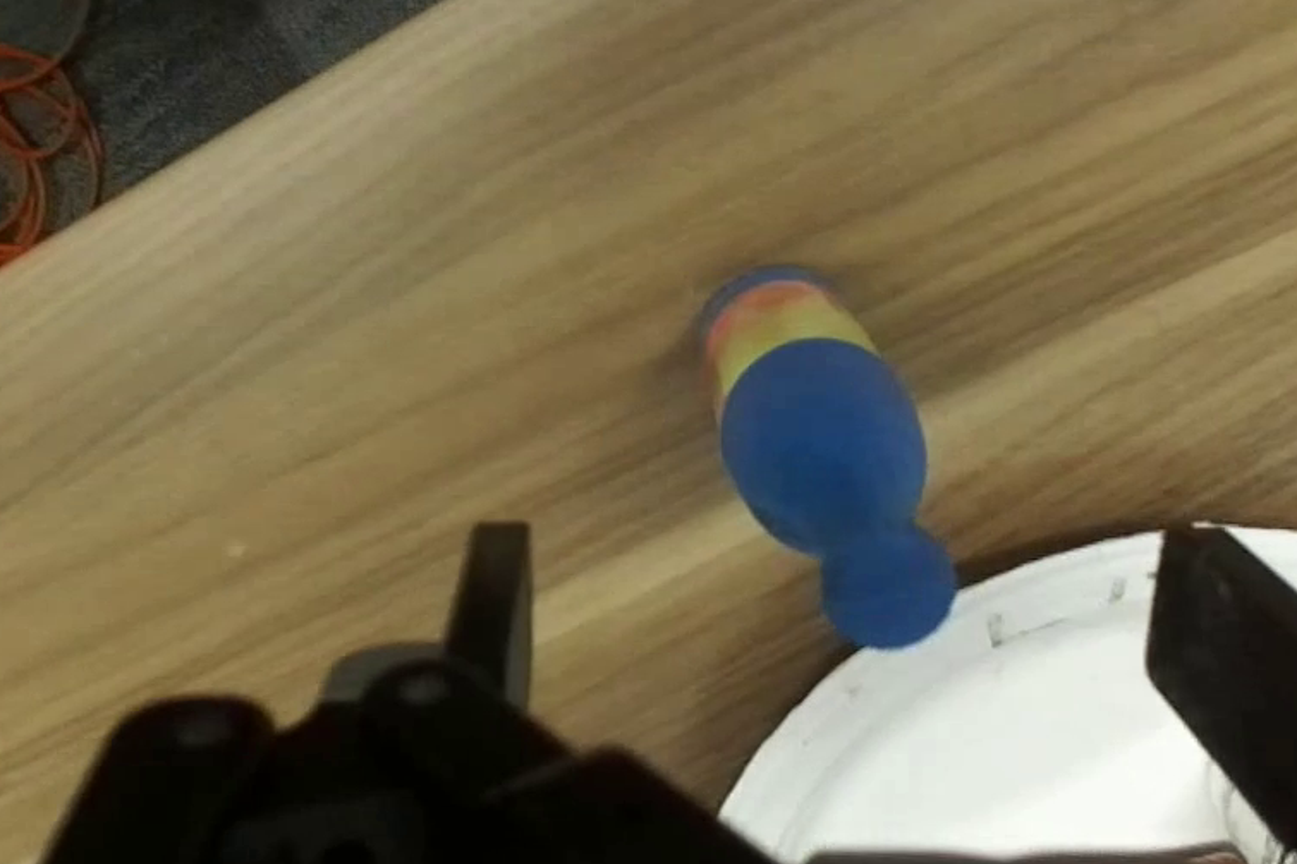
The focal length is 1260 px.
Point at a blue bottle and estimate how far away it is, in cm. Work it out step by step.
Pixel: (823, 444)
Edge pixels: (753, 511), (911, 402)
Apparent span = √((911 - 753)² + (511 - 402)²) = 192 px
True span ≈ 3.0 cm
Distance from the camera = focal length · true span / apparent span = 1260 · 3.0 / 192 = 19.7 cm
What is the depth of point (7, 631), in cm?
28.4
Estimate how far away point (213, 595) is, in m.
0.282
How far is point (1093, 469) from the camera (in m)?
0.276
